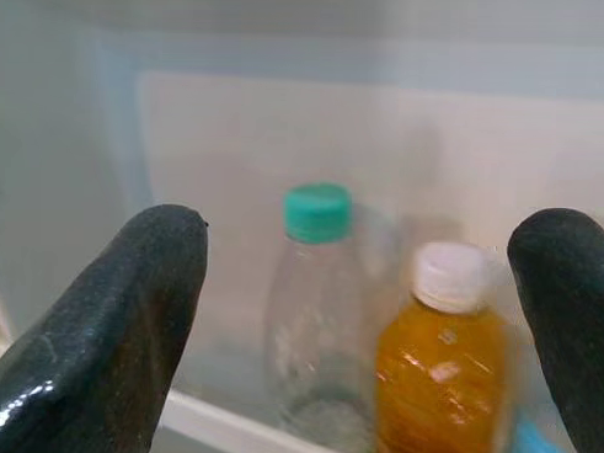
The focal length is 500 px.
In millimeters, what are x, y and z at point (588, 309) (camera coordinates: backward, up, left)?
(-72, -12, -42)

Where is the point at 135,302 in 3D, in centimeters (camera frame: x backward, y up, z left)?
(-6.9, -1.0, 2.2)

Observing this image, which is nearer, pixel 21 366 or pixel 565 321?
pixel 21 366

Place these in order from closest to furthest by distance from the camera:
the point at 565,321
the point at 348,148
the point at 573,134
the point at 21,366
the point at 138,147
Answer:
the point at 21,366 < the point at 565,321 < the point at 573,134 < the point at 348,148 < the point at 138,147

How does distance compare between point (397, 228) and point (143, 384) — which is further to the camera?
point (397, 228)

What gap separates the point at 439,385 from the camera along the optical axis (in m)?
0.198

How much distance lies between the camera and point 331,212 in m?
0.213

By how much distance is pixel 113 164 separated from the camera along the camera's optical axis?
0.302 metres

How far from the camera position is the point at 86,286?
6.9cm

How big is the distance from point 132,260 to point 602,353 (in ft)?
0.225

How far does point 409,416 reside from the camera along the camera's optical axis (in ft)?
0.684

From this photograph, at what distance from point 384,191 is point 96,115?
6.66 inches

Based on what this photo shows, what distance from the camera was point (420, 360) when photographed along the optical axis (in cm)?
20.1

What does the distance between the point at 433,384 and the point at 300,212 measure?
88mm

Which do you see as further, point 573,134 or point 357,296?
point 357,296

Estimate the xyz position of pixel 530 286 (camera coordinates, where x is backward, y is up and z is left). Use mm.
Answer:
(-92, -11, -43)

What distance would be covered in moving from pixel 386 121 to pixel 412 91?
0.017m

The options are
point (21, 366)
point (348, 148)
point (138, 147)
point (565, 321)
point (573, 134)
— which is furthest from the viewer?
point (138, 147)

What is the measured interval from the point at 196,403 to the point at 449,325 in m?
0.128

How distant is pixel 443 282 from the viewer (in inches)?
7.60

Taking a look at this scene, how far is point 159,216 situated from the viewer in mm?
91

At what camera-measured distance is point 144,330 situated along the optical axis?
0.071 metres

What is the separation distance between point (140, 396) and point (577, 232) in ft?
0.243
